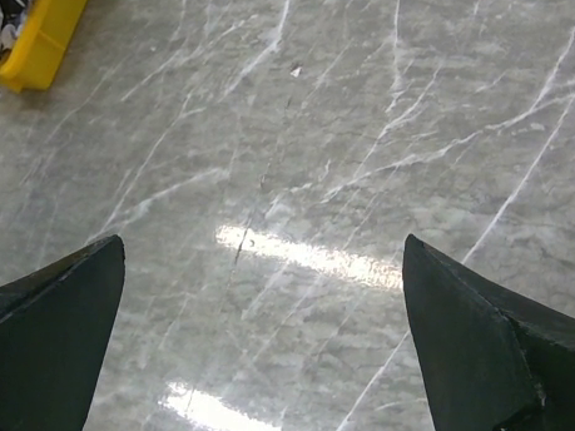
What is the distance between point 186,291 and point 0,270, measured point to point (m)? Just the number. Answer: 0.231
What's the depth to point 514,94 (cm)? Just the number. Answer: 36.0
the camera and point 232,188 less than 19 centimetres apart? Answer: no
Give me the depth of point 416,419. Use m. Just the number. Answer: 0.325
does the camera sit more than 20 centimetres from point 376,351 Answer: yes
